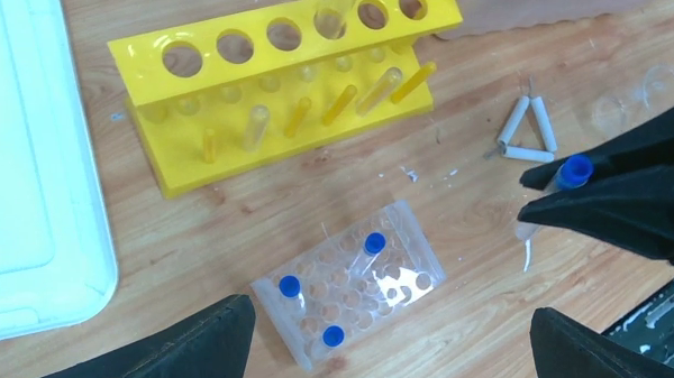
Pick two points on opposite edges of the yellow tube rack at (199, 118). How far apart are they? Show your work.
Physical size ≈ 24.3 cm
Edge pixels: (134, 121), (461, 22)
Size in pixels = sqrt((461 - 134)^2 + (121 - 22)^2) = 342 px
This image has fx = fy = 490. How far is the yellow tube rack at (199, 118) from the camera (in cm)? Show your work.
Distance from the camera = focal length * physical size / size in pixels = 490 * 24.3 / 342 = 34.8 cm
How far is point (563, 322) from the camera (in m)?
0.12
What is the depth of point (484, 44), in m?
0.46
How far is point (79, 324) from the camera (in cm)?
33.0
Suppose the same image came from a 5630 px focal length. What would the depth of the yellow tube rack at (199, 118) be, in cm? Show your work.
Distance from the camera = focal length * physical size / size in pixels = 5630 * 24.3 / 342 = 400.0 cm
